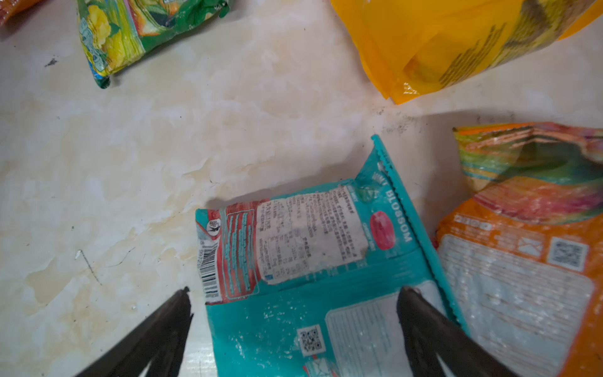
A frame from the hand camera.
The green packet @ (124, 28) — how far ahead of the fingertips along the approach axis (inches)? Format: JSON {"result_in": 5.2}
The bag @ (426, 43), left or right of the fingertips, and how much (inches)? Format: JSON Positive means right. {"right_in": 2.8}
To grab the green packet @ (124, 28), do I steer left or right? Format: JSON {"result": "left"}
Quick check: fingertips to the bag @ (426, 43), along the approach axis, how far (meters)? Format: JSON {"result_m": 0.064}
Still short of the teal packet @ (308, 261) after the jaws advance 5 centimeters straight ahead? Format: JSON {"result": false}
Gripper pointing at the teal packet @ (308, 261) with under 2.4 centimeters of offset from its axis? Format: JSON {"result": true}
